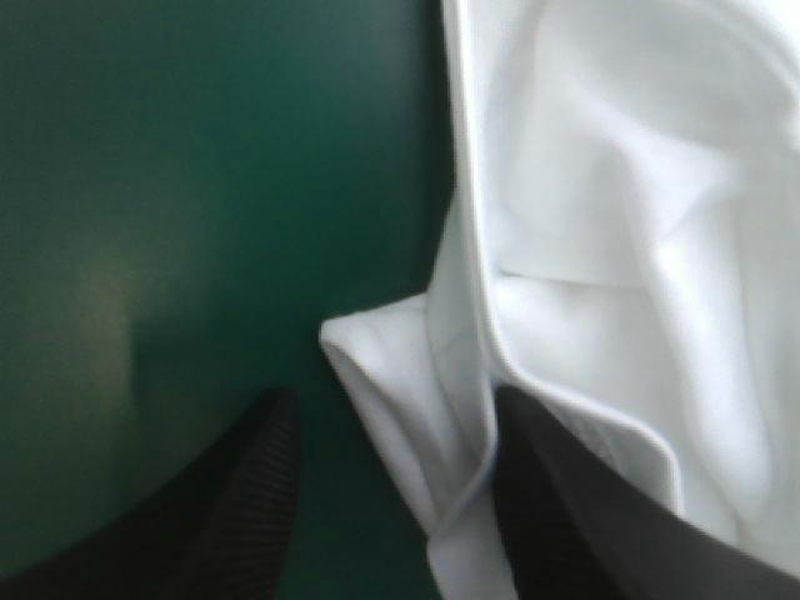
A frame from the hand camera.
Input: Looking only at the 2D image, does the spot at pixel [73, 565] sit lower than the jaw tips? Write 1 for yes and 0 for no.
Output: 1.
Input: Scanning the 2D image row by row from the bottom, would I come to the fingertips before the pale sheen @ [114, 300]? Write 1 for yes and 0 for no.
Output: 1.
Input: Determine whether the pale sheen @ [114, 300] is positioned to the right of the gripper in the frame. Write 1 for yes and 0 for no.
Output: 0
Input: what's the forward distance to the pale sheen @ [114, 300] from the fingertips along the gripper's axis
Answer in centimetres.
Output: The pale sheen @ [114, 300] is 0.5 cm ahead.
